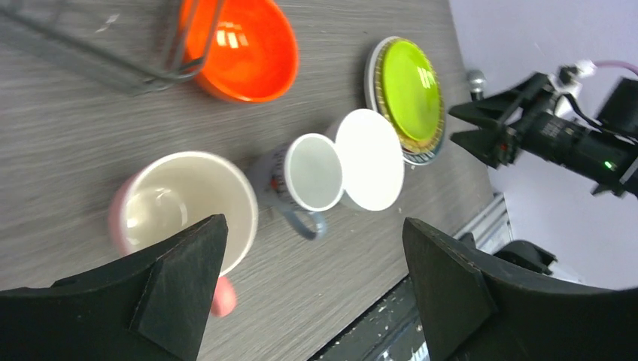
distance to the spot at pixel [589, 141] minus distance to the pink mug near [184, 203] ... 9.9 centimeters.
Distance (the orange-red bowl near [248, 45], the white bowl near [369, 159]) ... 18.2 centimeters.
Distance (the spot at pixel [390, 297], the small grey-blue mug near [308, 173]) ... 25.6 centimeters.
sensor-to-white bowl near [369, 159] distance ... 38.9 centimeters.
